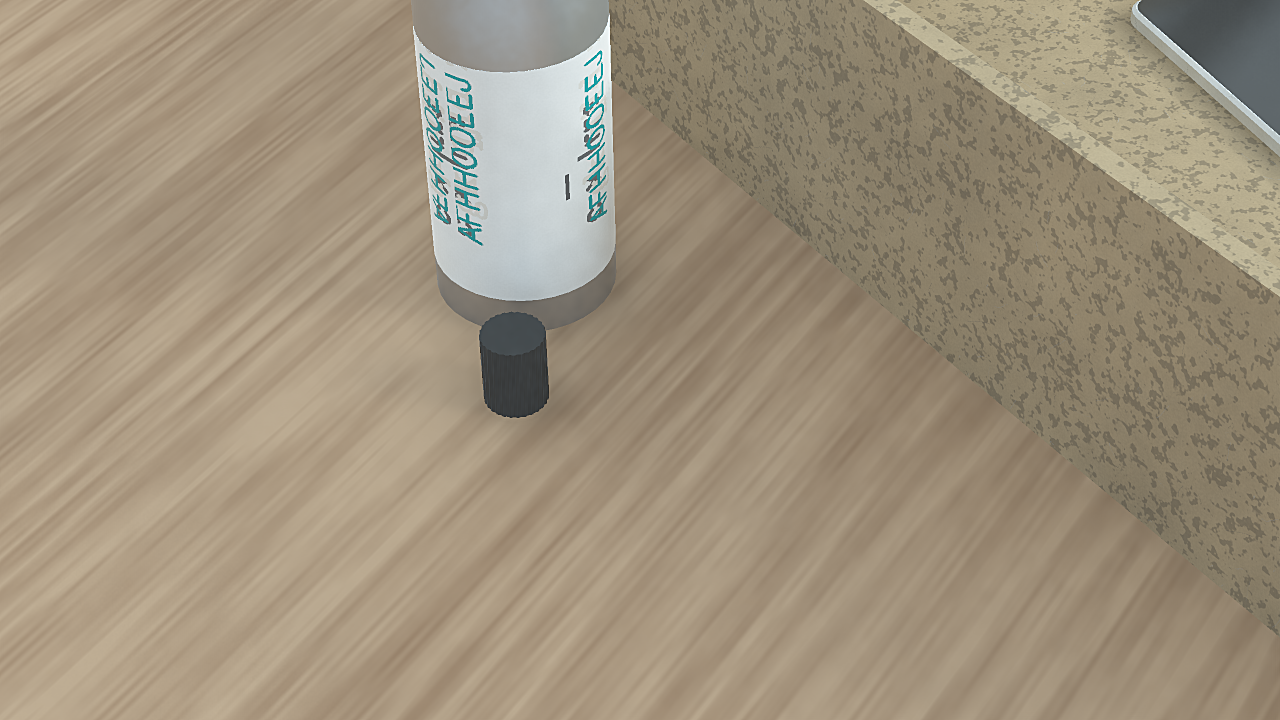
the cap located at column 514, row 364 overall length:
0.036 m
the cap located at column 514, row 364 grip opening:
0.022 m
measured depth of the cap located at column 514, row 364:
0.791 m
